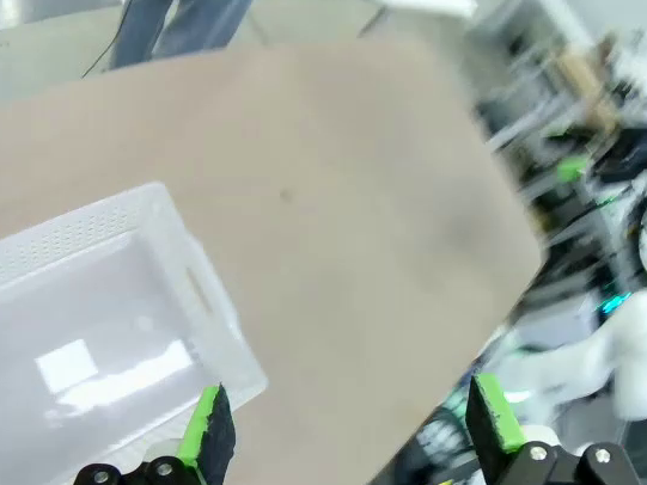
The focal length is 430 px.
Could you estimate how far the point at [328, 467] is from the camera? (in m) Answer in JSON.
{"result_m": 0.443}
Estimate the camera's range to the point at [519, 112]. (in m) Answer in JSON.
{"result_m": 2.971}
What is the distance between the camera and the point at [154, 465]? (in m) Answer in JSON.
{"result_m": 0.092}
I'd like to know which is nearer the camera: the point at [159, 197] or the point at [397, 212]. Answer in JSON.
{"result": "point at [159, 197]"}
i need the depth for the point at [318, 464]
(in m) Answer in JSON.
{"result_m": 0.438}
